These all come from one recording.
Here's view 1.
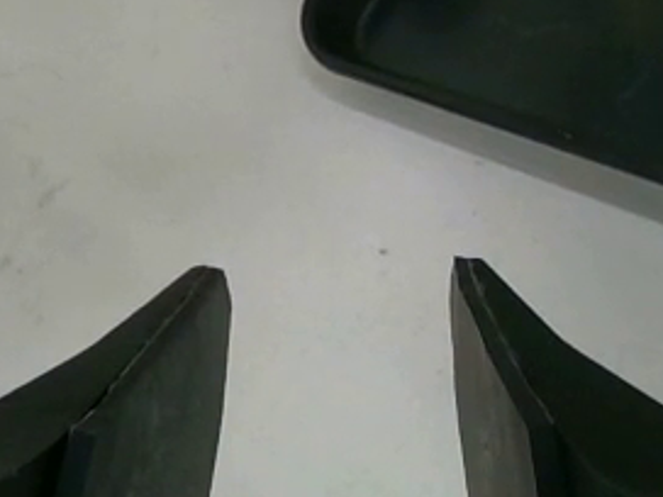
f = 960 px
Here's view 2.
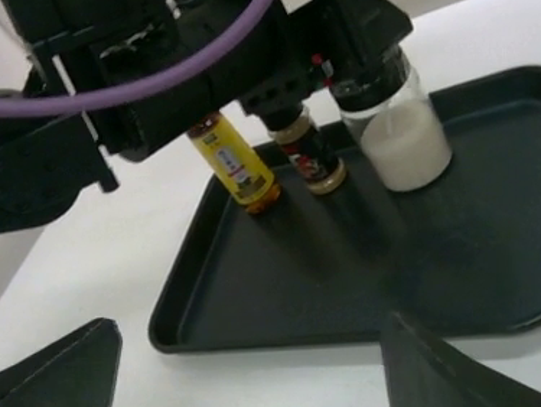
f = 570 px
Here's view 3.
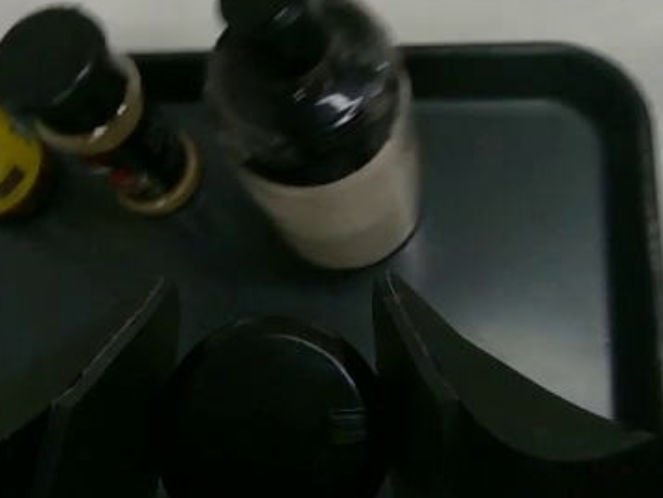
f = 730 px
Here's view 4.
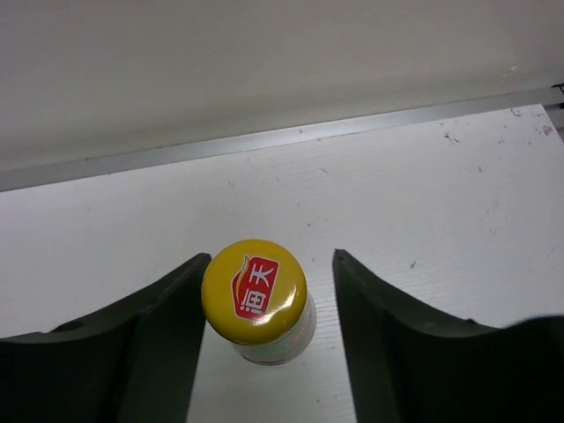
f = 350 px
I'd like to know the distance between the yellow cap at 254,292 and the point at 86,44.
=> 9.1 inches
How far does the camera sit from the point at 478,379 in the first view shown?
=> 4.0 inches
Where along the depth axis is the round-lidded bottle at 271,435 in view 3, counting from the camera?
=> 4.5 inches
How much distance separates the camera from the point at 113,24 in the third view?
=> 14.1 inches
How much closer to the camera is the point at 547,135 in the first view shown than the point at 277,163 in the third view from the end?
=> 10.1 inches
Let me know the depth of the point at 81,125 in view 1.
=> 18.7 inches
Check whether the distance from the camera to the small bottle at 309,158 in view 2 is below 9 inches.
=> No
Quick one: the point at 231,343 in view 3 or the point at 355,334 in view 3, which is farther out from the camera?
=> The point at 355,334 in view 3
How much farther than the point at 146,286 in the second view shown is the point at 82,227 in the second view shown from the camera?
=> 7.1 inches
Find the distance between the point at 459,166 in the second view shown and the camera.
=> 17.7 inches
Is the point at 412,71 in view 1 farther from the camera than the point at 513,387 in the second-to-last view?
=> Yes
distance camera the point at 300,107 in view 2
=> 18.7 inches
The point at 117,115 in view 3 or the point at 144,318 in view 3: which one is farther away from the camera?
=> The point at 117,115 in view 3
